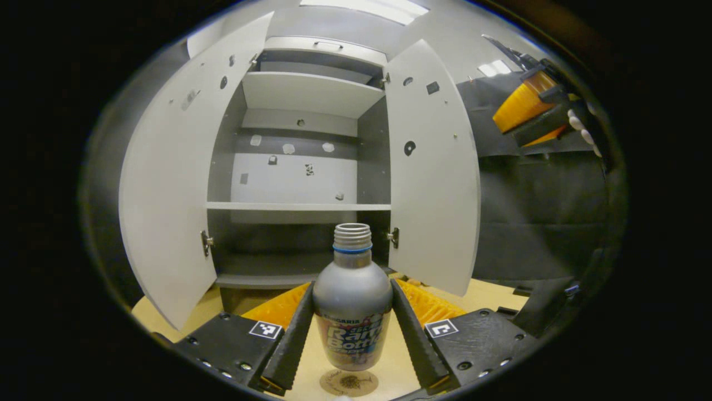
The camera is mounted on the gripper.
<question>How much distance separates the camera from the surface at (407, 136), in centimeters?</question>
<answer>40.0 cm</answer>
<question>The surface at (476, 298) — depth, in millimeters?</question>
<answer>379 mm</answer>
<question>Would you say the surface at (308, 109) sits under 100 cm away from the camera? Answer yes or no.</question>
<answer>yes</answer>
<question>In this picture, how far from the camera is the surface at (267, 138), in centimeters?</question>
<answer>55.5 cm</answer>
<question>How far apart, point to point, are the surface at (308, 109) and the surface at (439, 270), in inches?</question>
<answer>29.1 in</answer>
